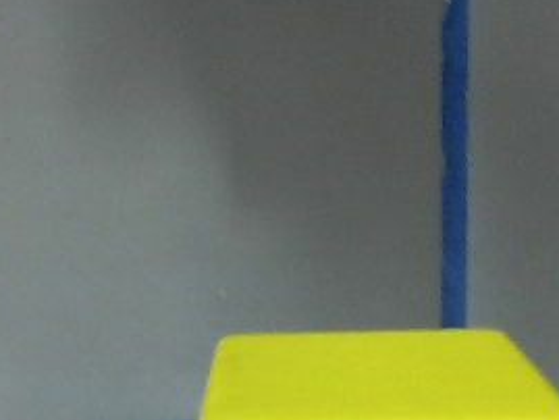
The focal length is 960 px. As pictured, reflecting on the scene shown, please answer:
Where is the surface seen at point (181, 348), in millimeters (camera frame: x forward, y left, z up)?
(366, 37, -52)

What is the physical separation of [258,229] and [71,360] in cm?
8.6

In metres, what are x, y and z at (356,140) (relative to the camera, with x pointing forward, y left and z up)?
(0.356, -0.028, 0.026)

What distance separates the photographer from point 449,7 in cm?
34.9

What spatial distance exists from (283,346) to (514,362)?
0.120 feet

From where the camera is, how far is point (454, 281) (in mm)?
366

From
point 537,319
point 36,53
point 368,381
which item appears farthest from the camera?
point 537,319

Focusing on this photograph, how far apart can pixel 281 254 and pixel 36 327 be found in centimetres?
9.6

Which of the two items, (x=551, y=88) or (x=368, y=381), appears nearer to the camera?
(x=368, y=381)

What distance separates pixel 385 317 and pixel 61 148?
136 mm

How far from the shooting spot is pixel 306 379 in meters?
0.142

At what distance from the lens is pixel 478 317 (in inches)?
14.53

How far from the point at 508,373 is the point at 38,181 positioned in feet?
0.803

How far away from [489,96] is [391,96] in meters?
0.036

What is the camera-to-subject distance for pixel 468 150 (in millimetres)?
358

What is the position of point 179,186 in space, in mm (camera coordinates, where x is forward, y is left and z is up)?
(355, 37, 9)

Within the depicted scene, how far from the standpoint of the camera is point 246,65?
349 mm

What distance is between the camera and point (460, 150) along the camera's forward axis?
358 millimetres

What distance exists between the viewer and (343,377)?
0.469 feet

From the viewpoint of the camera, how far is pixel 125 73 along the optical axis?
0.347m

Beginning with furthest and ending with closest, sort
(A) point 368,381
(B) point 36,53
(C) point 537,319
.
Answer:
(C) point 537,319, (B) point 36,53, (A) point 368,381

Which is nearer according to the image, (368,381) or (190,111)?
(368,381)
